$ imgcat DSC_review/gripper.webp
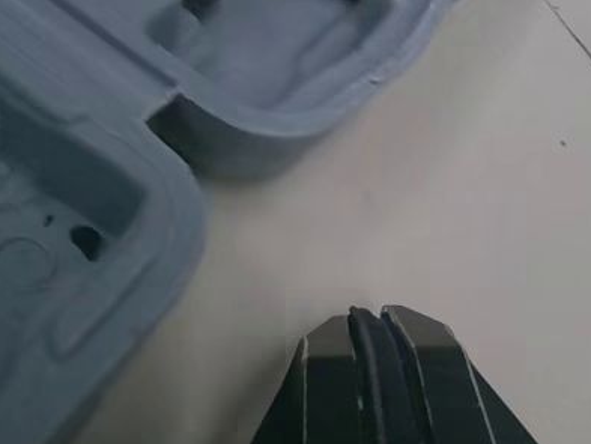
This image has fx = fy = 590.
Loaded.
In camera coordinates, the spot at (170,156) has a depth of 3.3 in.
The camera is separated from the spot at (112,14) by 3.7 in.
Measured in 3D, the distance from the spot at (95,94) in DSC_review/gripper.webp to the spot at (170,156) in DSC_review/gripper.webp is 0.5 in.
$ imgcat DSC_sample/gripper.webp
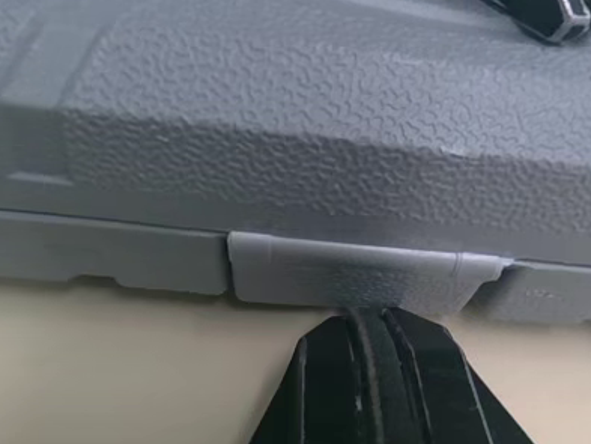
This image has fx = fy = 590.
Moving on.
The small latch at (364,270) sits 3.2 in from the camera.
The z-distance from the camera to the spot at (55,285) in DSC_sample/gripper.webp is 4.1 in.
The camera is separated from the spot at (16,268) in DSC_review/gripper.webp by 3.4 in.
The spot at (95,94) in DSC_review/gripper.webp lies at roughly 3.4 in from the camera.
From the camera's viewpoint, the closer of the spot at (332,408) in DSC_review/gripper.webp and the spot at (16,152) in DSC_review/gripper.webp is the spot at (332,408) in DSC_review/gripper.webp.
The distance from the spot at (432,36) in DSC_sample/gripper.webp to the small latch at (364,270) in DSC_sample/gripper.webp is 1.2 in.
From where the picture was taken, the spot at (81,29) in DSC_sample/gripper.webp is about 2.7 in away.
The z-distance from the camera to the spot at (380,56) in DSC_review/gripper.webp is 4.5 in.
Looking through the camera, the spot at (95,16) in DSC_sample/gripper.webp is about 2.7 in away.
